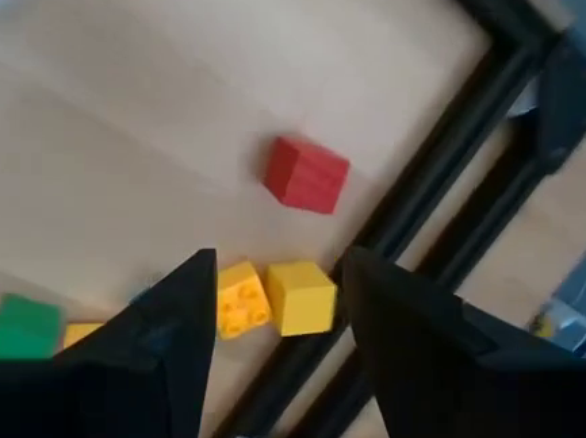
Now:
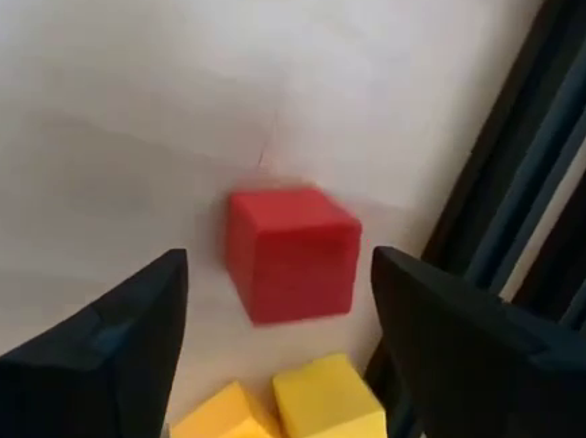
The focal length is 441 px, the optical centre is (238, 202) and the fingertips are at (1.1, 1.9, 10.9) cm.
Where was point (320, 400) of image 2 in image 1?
[298, 276]
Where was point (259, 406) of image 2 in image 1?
[258, 277]
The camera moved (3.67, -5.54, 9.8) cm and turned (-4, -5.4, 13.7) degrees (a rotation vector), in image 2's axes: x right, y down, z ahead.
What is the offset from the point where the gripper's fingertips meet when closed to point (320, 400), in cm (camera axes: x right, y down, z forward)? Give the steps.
Same point in image 1: (298, 276)
Lens distortion: small
Corrected for the turn = (298, 276) rotated by (4, 5.4, -13.7) degrees = (352, 225)
Parallax in y = 225 - 400 = -175 px
Pixels from centre = 225 - 202 = 23 px
Depth = (focal length * move down - pixels from centre * move ahead) / parallax = (441 * (-5.54) - 23 * 9.8) / (-175) = (-2443.14 - 225.4) / (-175) = -2668.54 / (-175) = 15.2 cm
Right of the camera = (x - centre x) * depth / focal length = (320 - 238) * 15.2 / 441 = 2.8 cm
Down from the camera = (y - centre y) * depth / focal length = (400 - 202) * 15.2 / 441 = 6.8 cm
From the fingertips = (right, down, depth) - fingertips = (2.8, 6.8, 15.2) - (1.1, 1.9, 10.9) = (1.7, 4.9, 4.3) cm
Between the fingers? no
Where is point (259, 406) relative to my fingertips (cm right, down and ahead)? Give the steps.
Same point in image 1: (258, 277)
Lens distortion: small
Corrected for the turn = (258, 277) rotated by (4, 5.4, -13.7) degrees = (313, 235)
Parallax in y = 235 - 406 = -171 px
Pixels from centre = 235 - 202 = 33 px
Depth = (focal length * move down - pixels from centre * move ahead) / parallax = (441 * (-5.54) - 33 * 9.8) / (-171) = (-2443.14 - 323.4) / (-171) = -2766.54 / (-171) = 16.2 cm
Right of the camera = (x - centre x) * depth / focal length = (259 - 238) * 16.2 / 441 = 0.8 cm
Down from the camera = (y - centre y) * depth / focal length = (406 - 202) * 16.2 / 441 = 7.5 cm
From the fingertips = (right, down, depth) - fingertips = (0.8, 7.5, 16.2) - (1.1, 1.9, 10.9) = (-0.3, 5.6, 5.3) cm
Between the fingers? no
